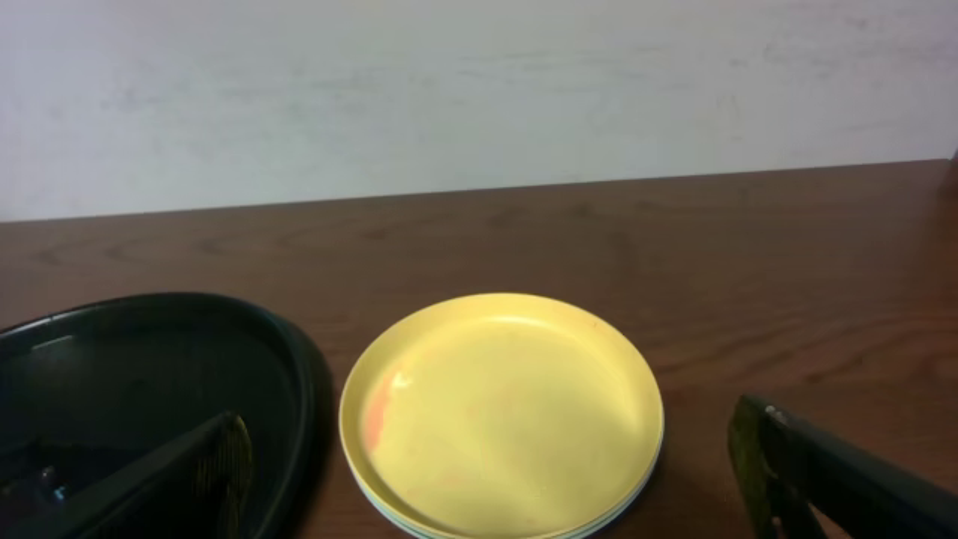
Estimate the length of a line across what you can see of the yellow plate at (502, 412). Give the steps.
Actual size: about 18.5 cm
Opposite edges: (339, 416), (663, 416)
Size in the image = 663 - 339 = 324 px
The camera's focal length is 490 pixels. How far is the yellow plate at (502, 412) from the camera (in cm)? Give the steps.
Distance from the camera = focal length * actual size / size in the image = 490 * 18.5 / 324 = 28.0 cm
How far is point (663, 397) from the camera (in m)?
0.308
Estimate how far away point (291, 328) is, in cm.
39.9
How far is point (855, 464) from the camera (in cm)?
6.6
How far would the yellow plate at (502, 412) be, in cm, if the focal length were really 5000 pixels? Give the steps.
Distance from the camera = focal length * actual size / size in the image = 5000 * 18.5 / 324 = 285.5 cm
